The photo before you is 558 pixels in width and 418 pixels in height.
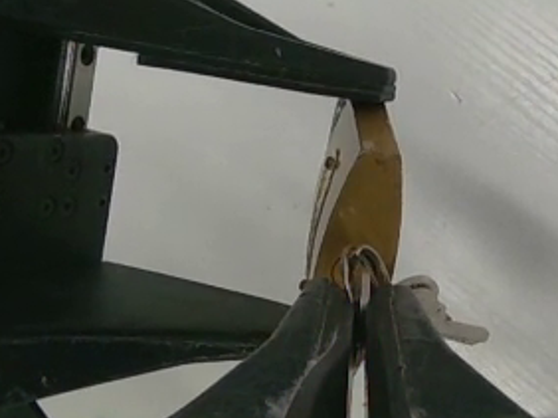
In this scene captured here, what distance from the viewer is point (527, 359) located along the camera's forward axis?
33.8 centimetres

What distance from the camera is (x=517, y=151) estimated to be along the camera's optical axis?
1.145 feet

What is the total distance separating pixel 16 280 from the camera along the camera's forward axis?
0.665 feet

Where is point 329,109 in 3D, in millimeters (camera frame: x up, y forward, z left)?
(52, 405, -27)

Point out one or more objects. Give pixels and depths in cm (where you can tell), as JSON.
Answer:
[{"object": "small white tag", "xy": [438, 313]}, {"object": "key", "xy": [363, 272], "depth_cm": 15.7}]

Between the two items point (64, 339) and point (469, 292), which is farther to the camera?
point (469, 292)

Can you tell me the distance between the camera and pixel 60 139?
0.675ft

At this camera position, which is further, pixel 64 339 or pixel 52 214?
pixel 52 214

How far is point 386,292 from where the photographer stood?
0.419ft

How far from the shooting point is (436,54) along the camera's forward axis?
0.375 metres

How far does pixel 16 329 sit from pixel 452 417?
0.119m

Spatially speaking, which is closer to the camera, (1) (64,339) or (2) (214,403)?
(2) (214,403)

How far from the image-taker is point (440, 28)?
0.375 metres

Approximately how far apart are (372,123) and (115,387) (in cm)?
33.0

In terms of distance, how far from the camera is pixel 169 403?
1.458ft

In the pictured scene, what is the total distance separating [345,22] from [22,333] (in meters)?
0.279

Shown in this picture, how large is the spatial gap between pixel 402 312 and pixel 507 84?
0.264 metres

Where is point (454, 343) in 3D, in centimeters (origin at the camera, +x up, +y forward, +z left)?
(-6.2, 35.5, -8.2)
